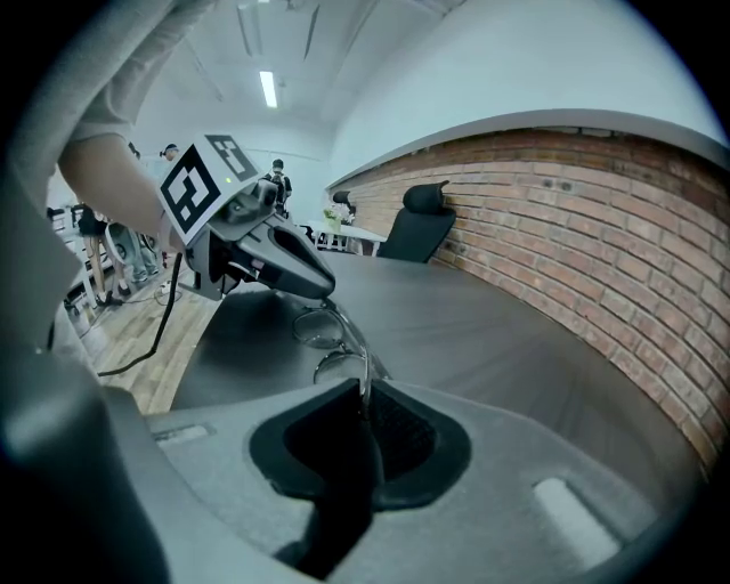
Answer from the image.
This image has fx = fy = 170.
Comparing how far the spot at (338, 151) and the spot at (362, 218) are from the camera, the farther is the spot at (338, 151).
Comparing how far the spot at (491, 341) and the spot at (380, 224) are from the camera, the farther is the spot at (380, 224).
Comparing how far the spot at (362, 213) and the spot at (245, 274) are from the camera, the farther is the spot at (362, 213).
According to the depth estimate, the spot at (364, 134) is 5.3 ft from the camera.
